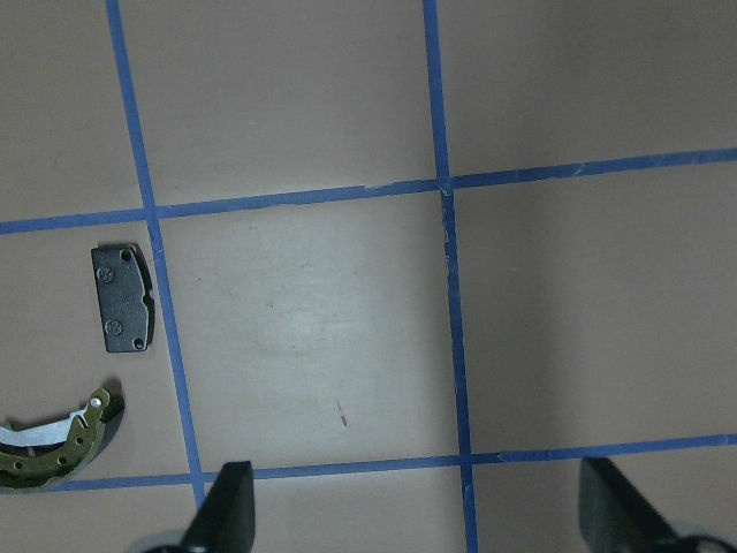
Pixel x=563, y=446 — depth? Somewhere near 0.461 m.
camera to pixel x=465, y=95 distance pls Estimated at 0.409 m.
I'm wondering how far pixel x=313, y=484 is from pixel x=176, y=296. About 0.205 m apart.
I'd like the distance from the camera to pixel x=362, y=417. Around 0.464 m.
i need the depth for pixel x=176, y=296 The camera is 0.450 m from pixel x=176, y=296.
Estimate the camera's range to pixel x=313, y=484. That's 0.478 m.
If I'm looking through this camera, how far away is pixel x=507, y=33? Maybe 0.399 m.
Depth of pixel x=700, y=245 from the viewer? I'd say 0.423 m.
